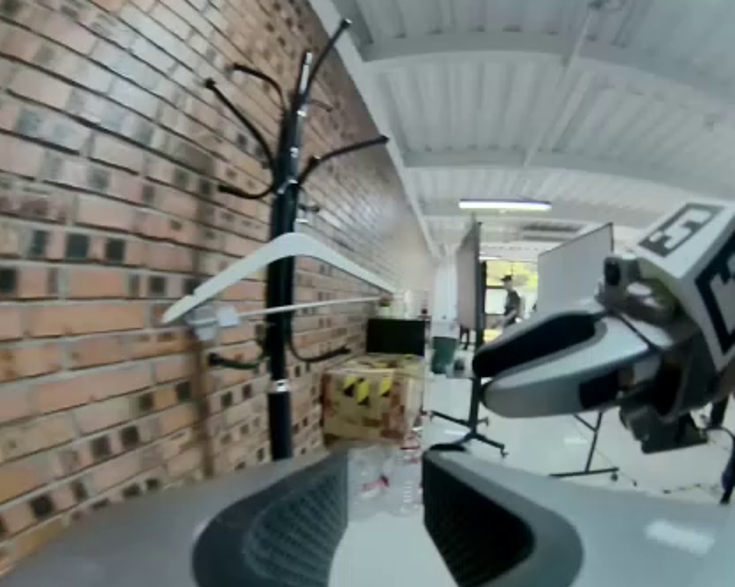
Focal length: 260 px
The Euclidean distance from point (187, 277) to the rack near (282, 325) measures 19 cm.
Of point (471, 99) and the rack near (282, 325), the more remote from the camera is point (471, 99).
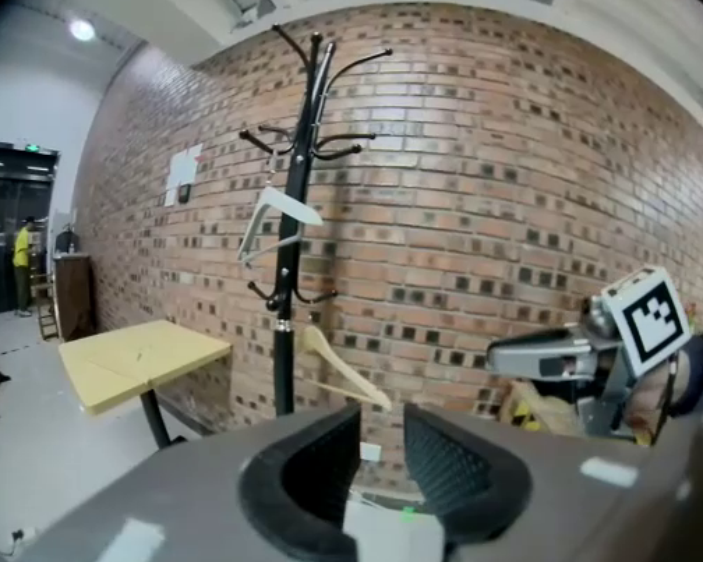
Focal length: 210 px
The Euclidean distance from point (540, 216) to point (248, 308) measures 110 cm.
